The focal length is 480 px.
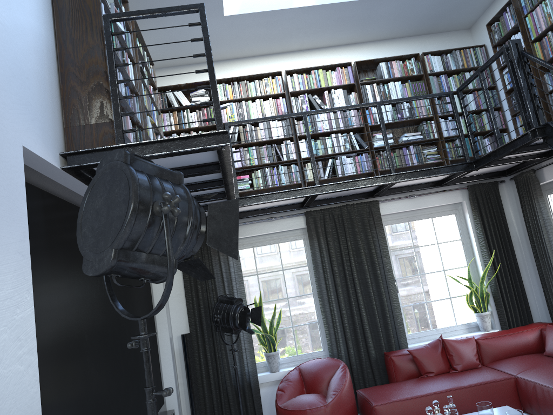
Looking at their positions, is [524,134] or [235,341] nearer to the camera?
[524,134]

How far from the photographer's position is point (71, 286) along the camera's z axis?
2.87 meters

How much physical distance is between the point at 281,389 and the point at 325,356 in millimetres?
867

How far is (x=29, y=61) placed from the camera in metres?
2.44

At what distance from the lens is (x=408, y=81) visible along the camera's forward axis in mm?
6071

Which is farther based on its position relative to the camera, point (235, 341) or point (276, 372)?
point (276, 372)

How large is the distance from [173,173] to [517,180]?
5451 millimetres

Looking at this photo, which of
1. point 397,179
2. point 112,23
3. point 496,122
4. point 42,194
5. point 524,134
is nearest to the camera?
point 42,194

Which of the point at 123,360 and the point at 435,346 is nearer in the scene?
the point at 123,360

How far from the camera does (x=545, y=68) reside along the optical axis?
4898 mm

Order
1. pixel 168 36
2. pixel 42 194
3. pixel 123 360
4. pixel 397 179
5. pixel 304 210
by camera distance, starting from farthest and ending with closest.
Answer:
pixel 304 210, pixel 168 36, pixel 397 179, pixel 123 360, pixel 42 194

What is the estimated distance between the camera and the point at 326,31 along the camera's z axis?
19.6 ft

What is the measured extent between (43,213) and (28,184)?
21cm

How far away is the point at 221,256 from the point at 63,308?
3.02 m

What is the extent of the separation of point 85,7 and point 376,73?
13.9ft

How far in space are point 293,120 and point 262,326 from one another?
8.18ft

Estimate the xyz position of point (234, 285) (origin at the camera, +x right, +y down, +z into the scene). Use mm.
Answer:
(-493, 1145, 5634)

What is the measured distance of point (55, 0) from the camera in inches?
116

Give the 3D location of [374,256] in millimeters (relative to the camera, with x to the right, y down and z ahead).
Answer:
(1174, 821, 5730)

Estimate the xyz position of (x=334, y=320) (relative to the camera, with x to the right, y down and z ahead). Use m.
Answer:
(0.67, 1.54, 5.57)

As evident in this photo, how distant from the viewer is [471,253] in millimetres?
6090

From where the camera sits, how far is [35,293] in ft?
7.80

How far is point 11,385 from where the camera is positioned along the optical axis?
1.78 metres
